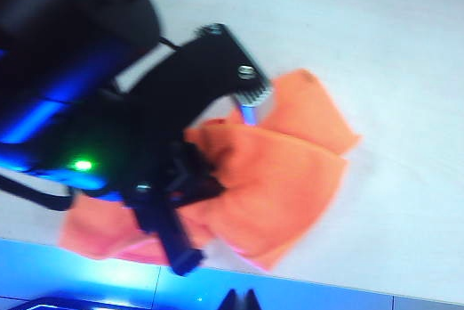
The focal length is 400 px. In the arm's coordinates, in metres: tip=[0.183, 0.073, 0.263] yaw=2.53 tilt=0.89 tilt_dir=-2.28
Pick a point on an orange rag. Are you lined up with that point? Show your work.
Orange rag: at (279, 168)
Spot straight below the gripper: (233, 281)
Error right in the image ≈ 0.032 m
Error up in the image ≈ 0.086 m
Image right, in the arm's axes = (cos(yaw), sin(yaw)) = (cos(2.53), sin(2.53)) = (-0.819, 0.574)
Image up, in the arm's axes = (-sin(yaw), cos(yaw)) = (-0.574, -0.819)
Move = error right × image right + error up × image up = 0.032 × (-0.819, 0.574) + 0.086 × (-0.574, -0.819) = (-0.076, -0.052) m
Goal = tip + move = (0.183, 0.073) + (-0.076, -0.052) = (0.107, 0.021) m
Length of the move = √((-0.076)² + (-0.052)²) = 0.092 m
Lined up (within 0.02 m)? 0.092 ≥ 0.02, so no
